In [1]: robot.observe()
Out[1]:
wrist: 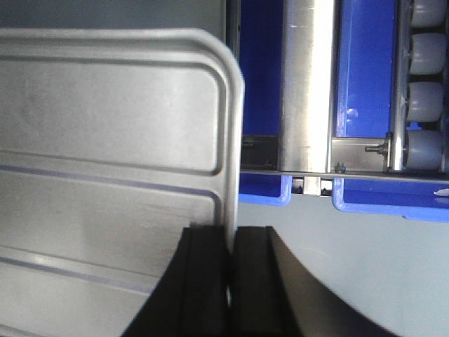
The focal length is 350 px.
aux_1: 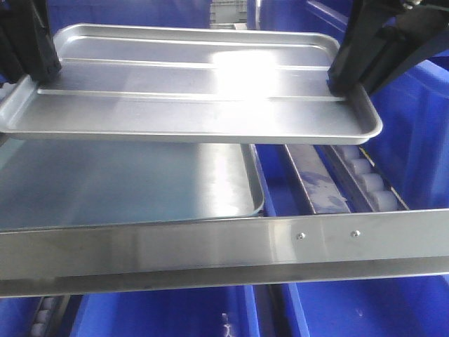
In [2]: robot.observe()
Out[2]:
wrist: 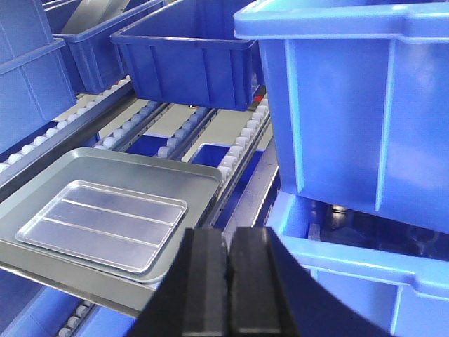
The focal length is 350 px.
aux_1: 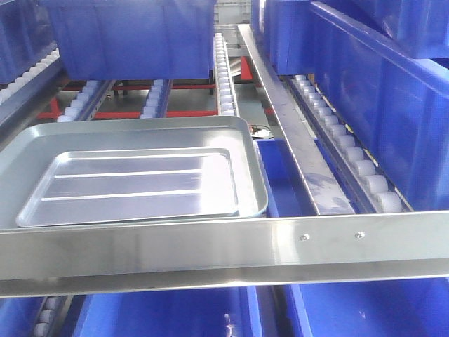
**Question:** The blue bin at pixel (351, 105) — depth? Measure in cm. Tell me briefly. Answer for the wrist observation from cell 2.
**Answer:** Estimated at 25.4cm.

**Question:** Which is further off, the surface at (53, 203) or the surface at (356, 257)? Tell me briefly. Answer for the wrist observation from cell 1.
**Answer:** the surface at (356, 257)

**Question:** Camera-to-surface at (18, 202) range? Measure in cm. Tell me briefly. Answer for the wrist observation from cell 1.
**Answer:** It's roughly 16.5cm from the lens.

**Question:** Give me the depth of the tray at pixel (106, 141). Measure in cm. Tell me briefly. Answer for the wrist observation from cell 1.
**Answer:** Its depth is about 15.0cm.

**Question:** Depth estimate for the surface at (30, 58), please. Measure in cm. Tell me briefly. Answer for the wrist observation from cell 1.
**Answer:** Around 14.1cm.

